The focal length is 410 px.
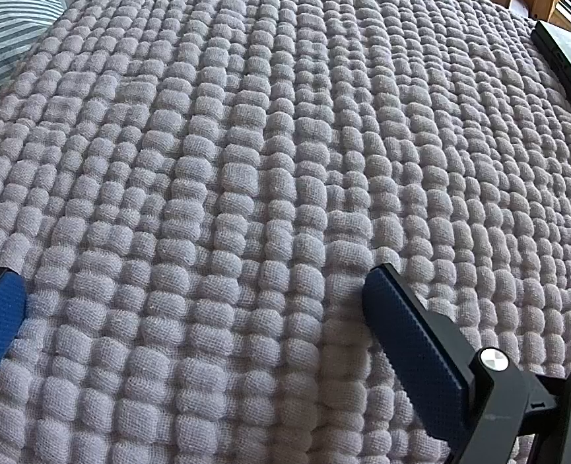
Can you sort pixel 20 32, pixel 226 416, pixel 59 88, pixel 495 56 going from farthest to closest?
pixel 20 32, pixel 495 56, pixel 59 88, pixel 226 416

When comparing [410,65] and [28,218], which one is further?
[410,65]

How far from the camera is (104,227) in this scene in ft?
0.39

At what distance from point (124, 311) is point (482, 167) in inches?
5.77

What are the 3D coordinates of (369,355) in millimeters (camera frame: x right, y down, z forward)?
(26, 37, 117)

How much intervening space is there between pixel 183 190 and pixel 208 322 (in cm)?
4.5

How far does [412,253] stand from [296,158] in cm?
5.4

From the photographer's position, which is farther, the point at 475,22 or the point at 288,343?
the point at 475,22

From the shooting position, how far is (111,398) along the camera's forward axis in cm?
9.8

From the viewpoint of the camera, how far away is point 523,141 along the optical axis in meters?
0.17

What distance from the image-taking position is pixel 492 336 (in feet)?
0.41

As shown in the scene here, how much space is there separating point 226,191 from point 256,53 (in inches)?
2.85

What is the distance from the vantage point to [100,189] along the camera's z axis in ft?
0.41

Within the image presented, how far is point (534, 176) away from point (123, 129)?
0.585 ft

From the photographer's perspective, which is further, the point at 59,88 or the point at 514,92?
the point at 514,92

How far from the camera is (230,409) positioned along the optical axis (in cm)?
10.4

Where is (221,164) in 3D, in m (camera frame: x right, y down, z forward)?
(-0.022, -0.023, 0.137)

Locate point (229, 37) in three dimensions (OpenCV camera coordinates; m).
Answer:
(-0.023, -0.088, 0.168)

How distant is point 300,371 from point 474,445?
0.06 metres

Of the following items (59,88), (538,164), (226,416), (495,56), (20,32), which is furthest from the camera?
(20,32)

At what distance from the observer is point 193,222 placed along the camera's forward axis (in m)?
0.13

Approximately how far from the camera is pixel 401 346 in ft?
0.33

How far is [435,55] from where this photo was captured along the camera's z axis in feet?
0.61
